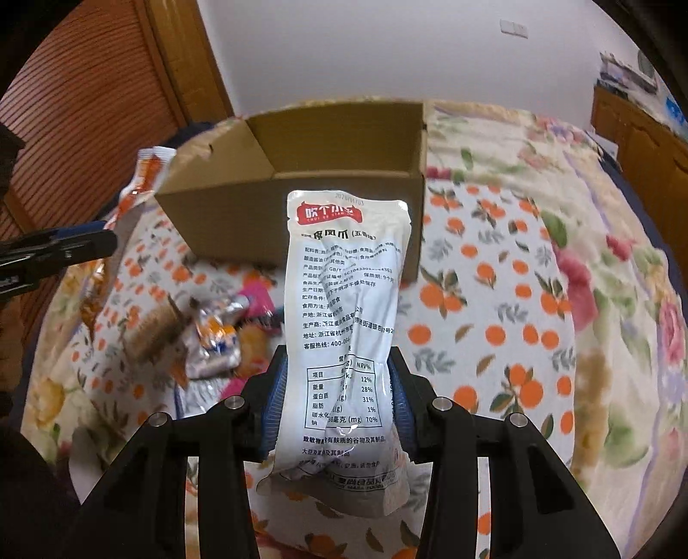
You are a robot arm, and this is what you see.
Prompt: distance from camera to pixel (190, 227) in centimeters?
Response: 28.7 cm.

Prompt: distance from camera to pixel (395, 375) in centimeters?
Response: 9.6 cm.

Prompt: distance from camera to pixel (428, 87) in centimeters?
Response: 120.1 cm.

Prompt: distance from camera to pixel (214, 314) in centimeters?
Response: 22.6 cm.

